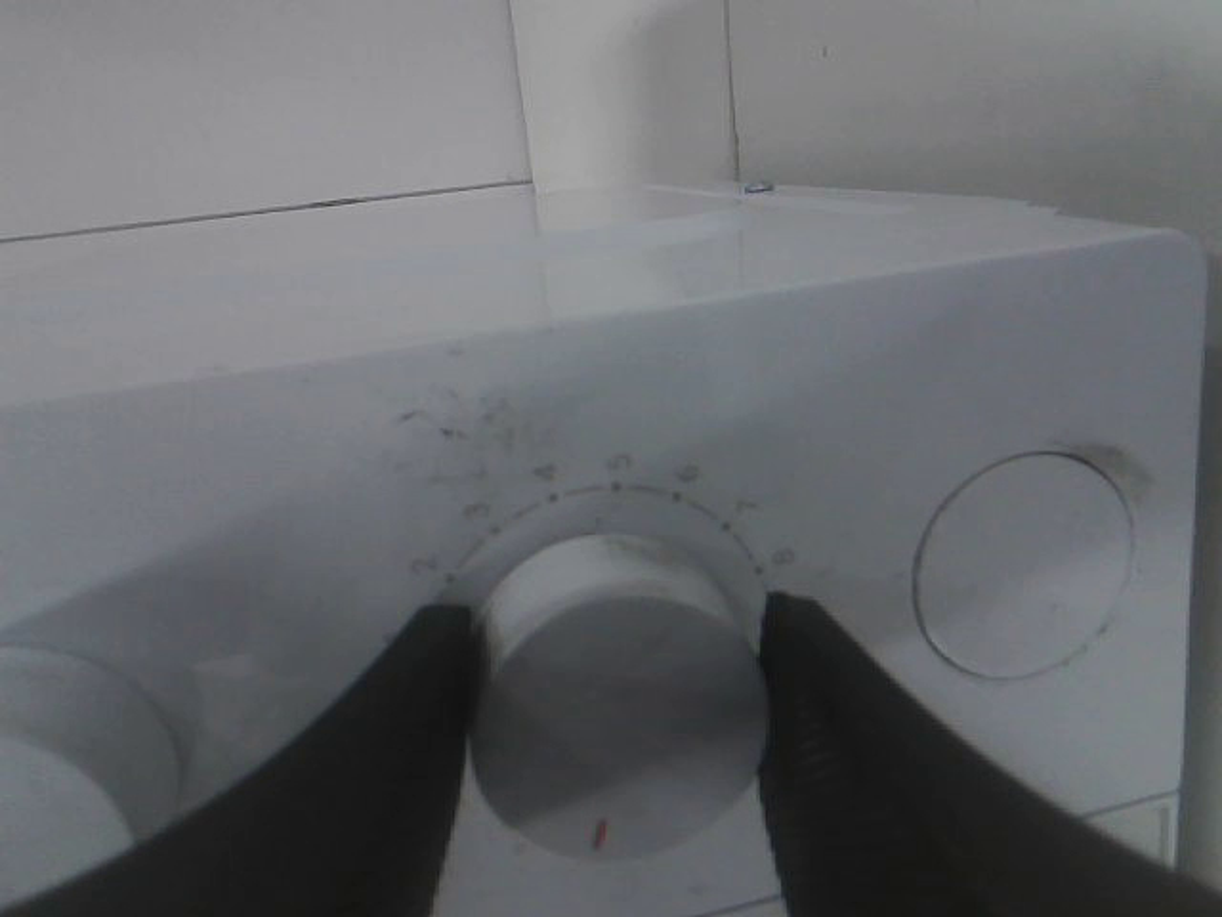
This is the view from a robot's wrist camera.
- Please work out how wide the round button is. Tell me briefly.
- Close to 1.4 in.
